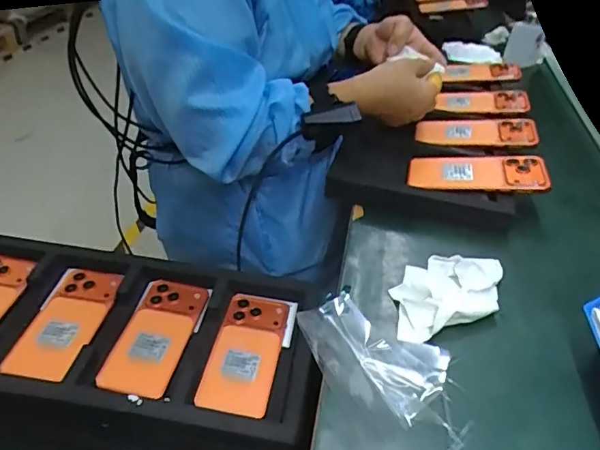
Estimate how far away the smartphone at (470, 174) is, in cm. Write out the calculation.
Edges: (407, 175), (549, 175)
True size parallel to the image plane ≈ 17.5 cm
Size in pixels = 549 − 407 = 142 px
Focal length ≈ 500 px
Depth = focal length × true size / size in pixels = 500 × 17.5 / 142 = 61.6 cm
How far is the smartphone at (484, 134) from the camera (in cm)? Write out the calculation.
Edges: (415, 132), (538, 133)
True size parallel to the image plane ≈ 16.9 cm
Size in pixels = √((538 − 415)² + (133 − 132)²) = 123 px
Depth = focal length × true size / size in pixels = 500 × 16.9 / 123 = 68.7 cm
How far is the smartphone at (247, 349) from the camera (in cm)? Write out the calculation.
Edges: (257, 296), (228, 413)
True size parallel to the image plane ≈ 13.9 cm
Size in pixels = √((257 − 228)² + (413 − 296)²) = 121 px
Depth = focal length × true size / size in pixels = 500 × 13.9 / 121 = 57.4 cm
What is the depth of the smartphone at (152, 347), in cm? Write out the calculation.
Edges: (183, 284), (125, 394)
True size parallel to the image plane ≈ 14.6 cm
Size in pixels = √((183 − 125)² + (394 − 284)²) = 124 px
Depth = focal length × true size / size in pixels = 500 × 14.6 / 124 = 58.9 cm
